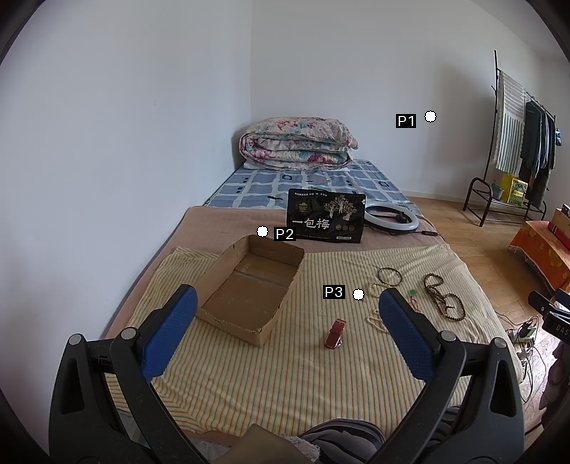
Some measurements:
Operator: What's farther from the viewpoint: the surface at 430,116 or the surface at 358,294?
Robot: the surface at 430,116
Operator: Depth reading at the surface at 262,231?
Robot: ~0.72 m
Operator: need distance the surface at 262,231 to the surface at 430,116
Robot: ~1.88 m
